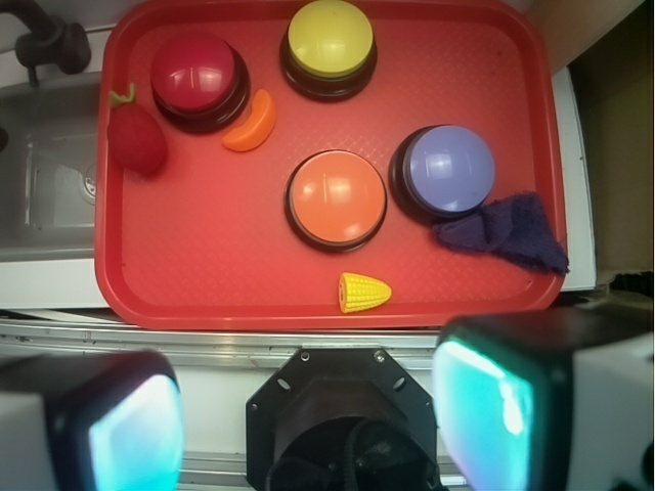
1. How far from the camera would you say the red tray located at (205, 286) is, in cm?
28.8cm
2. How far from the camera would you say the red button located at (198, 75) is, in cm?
26.3cm
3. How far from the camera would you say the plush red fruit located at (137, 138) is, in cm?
25.8cm
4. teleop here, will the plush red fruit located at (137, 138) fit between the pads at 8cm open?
Yes
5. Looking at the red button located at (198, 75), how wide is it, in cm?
7.3cm
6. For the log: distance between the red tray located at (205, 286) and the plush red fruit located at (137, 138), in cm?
13.1cm
